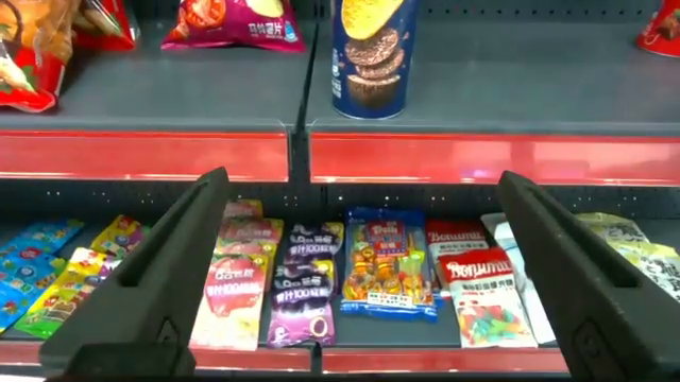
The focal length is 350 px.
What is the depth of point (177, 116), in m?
0.28
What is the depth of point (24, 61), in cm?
28.6
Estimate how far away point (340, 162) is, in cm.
27.1
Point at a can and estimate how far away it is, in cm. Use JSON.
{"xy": [374, 24], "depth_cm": 23.1}
